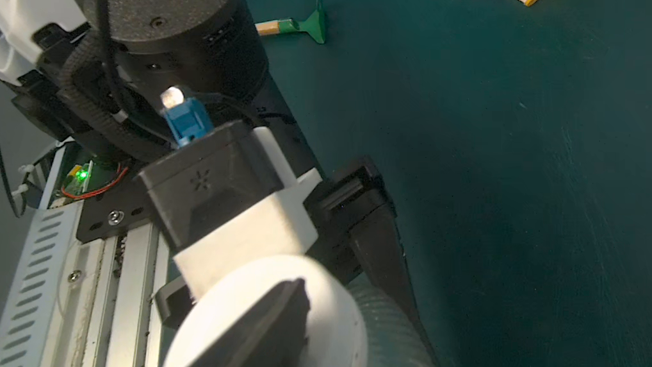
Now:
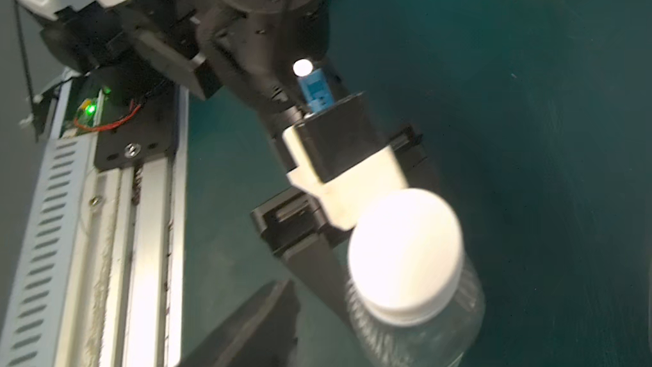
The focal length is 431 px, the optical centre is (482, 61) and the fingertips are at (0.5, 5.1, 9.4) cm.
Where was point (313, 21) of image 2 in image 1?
[221, 47]
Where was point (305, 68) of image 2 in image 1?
[174, 98]
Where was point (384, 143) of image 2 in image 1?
[271, 190]
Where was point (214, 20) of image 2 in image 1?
[111, 60]
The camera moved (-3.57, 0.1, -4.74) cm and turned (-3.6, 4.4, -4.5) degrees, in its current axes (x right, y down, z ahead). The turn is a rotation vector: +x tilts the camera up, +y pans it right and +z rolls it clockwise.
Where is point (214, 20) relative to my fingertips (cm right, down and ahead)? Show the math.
In image 1: (111, 60)
Lens distortion: small
Without the rotation = (111, 60) rotated by (3.6, -4.4, 4.5) degrees = (50, -1)
Disparity in x = 50 - 214 = -164 px
Pixels from centre = 50 - 482 = -432 px
Depth = (focal length * move right - pixels from centre * move ahead) / disparity = (431 * (-3.57) - (-432) * (-4.74)) / (-164) = (-1538.67 - 2047.68) / (-164) = -3586.35 / (-164) = 21.9 cm
Right of the camera: about -13.7 cm
Down from the camera: about -1.9 cm
Offset = (right, down, depth) - fingertips = (-13.7, -1.9, 21.9) - (0.5, 5.1, 9.4) = (-14.2, -7.0, 12.5) cm
Between the fingers? no
